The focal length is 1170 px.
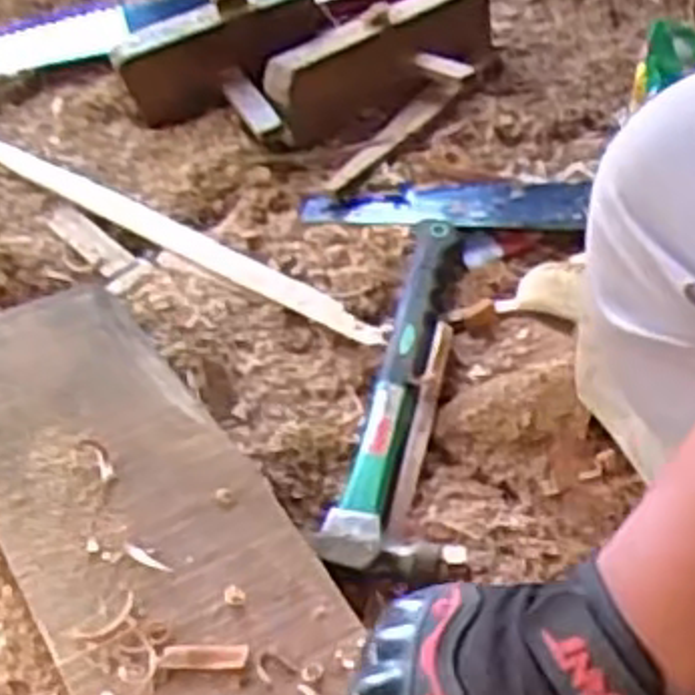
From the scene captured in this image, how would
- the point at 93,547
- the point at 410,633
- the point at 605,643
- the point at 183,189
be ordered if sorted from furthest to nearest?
the point at 183,189
the point at 93,547
the point at 410,633
the point at 605,643

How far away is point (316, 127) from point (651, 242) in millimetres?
432

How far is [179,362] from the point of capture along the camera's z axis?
0.666 m

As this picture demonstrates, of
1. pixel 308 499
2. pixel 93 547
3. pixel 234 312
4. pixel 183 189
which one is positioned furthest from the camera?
pixel 183 189

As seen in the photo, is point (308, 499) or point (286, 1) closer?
point (308, 499)

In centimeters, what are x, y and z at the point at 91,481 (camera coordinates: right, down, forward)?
(-12.4, 6.5, 56.9)

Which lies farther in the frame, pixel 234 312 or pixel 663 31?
pixel 663 31

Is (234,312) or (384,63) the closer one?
(234,312)

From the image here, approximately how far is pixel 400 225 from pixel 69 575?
1.080 feet

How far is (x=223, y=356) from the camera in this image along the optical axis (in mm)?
670

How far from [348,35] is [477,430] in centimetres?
34.8

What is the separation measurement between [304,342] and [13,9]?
0.483 metres

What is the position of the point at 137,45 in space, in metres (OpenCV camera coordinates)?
(-0.147, -0.213, 0.840)

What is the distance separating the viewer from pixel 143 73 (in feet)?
2.773

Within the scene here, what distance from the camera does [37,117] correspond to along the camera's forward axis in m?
0.867

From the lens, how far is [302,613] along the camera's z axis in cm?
51.3

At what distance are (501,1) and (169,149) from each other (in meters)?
0.334

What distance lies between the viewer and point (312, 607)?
0.515 metres

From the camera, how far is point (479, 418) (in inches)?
25.10

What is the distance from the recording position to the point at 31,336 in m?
0.649

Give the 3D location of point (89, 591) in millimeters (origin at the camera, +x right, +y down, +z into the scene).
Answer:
(-116, 110, 526)

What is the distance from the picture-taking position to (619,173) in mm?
468

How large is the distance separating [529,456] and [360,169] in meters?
0.255
